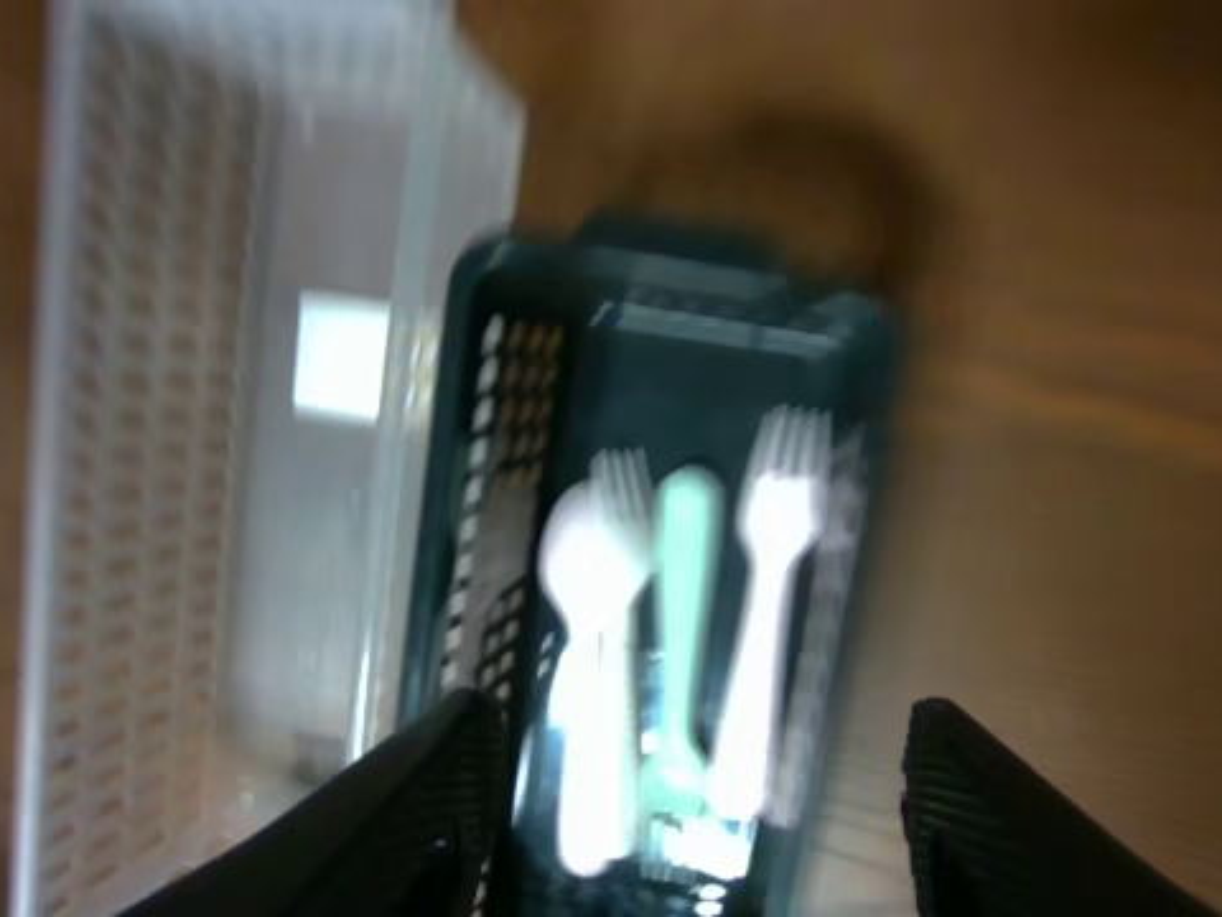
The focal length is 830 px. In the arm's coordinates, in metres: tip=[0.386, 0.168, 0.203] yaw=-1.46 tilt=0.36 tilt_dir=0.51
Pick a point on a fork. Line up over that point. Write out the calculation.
Fork: pixel (782, 495)
Spot straight below the gripper: (782, 500)
Gap right in the image ≈ 0.000 m
Gap up in the image ≈ 0.002 m
Image right, in the arm's axes = (cos(yaw), sin(yaw)) = (cos(-1.46), sin(-1.46)) = (0.111, -0.994)
Image up, in the arm's axes = (-sin(yaw), cos(yaw)) = (0.994, 0.111)
Move = gap right × image right + gap up × image up = 0.000 × (0.111, -0.994) + 0.002 × (0.994, 0.111) = (0.002, 0.000) m
Goal = tip + move = (0.386, 0.168) + (0.002, 0.000) = (0.388, 0.168) m
Distance to move = √(0.002² + 0.000²) = 0.002 m
Lined up before moving (within 0.02 m)? 0.002 < 0.02, so yes
